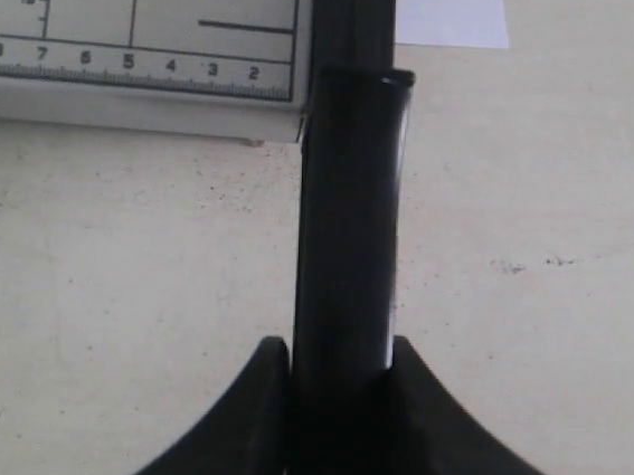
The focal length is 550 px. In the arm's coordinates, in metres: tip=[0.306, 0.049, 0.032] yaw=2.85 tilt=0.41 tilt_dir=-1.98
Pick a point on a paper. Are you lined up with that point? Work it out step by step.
Paper: at (455, 16)
Where the gripper would land: (331, 376)
Offset right in the image ≈ 0.042 m
Offset up in the image ≈ 0.106 m
Image right, in the arm's axes = (cos(yaw), sin(yaw)) = (cos(2.85), sin(2.85)) = (-0.958, 0.287)
Image up, in the arm's axes = (-sin(yaw), cos(yaw)) = (-0.287, -0.958)
Move = offset right · image right + offset up · image up = 0.042 · (-0.958, 0.287) + 0.106 · (-0.287, -0.958) = (-0.071, -0.089) m
Target = tip + move = (0.306, 0.049) + (-0.071, -0.089) = (0.235, -0.040) m
Distance to move = √((-0.071)² + (-0.089)²) = 0.114 m
Lined up (within 0.02 m)? 0.114 ≥ 0.02, so no
